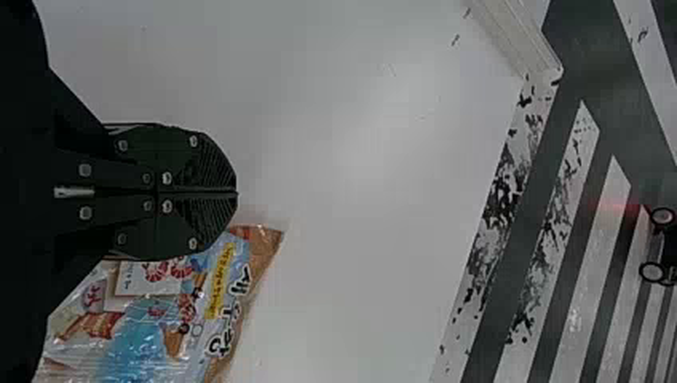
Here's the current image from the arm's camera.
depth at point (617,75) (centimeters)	260
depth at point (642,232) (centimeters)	329
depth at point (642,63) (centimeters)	291
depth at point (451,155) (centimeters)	37
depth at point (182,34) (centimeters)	22
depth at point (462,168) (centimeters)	39
